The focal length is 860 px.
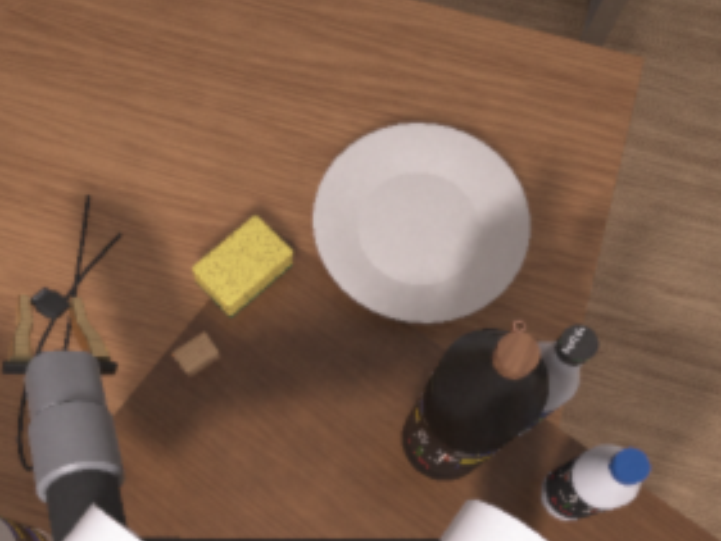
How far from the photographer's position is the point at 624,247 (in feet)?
5.80

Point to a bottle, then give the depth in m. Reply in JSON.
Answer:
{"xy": [475, 403], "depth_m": 0.649}

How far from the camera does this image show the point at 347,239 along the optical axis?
0.96 meters

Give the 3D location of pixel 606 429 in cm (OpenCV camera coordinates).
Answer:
(45.7, 29.8, 162.3)

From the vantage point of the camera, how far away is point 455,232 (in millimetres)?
983

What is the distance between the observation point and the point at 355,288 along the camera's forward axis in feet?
3.06

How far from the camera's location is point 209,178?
0.99 metres

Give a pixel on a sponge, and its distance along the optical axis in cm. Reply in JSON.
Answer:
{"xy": [242, 265], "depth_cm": 91.3}

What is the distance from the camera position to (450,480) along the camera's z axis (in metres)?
0.88

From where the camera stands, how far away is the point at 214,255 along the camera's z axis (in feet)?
3.00

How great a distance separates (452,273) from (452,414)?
0.32 m

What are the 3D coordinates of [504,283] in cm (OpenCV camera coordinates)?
(15.2, 1.6, 94.4)

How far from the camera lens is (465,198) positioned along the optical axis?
1.00 meters
